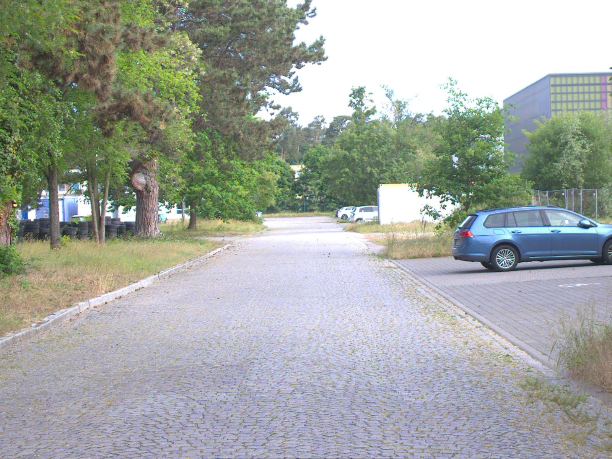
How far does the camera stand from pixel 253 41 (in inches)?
1786

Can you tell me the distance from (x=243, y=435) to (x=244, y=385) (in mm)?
2662

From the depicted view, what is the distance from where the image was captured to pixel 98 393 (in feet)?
37.2

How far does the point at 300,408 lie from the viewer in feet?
33.4

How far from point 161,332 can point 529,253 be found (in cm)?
1500

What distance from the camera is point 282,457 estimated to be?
26.5ft

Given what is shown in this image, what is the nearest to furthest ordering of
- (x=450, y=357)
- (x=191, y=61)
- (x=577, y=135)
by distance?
(x=450, y=357) → (x=191, y=61) → (x=577, y=135)

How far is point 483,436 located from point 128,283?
18280 millimetres

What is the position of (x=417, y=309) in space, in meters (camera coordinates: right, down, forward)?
(1.73, 1.24, 20.41)

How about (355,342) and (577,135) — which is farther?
(577,135)

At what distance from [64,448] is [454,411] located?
3009 mm

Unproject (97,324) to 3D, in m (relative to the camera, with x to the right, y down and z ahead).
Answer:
(-3.10, 1.40, 19.49)

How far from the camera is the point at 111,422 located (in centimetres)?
954

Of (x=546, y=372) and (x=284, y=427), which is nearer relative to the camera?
(x=284, y=427)

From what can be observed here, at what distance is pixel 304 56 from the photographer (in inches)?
1959

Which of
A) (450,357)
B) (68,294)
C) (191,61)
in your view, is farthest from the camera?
(191,61)

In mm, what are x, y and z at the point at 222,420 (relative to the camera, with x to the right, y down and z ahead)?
(-605, 1384, 9563)

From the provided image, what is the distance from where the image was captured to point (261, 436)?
8821 mm

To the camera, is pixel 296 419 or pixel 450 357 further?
pixel 450 357

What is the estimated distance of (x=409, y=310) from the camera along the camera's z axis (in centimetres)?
2009

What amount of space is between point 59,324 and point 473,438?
10780 millimetres

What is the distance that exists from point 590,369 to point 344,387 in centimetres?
229

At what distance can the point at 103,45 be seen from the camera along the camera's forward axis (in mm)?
20359
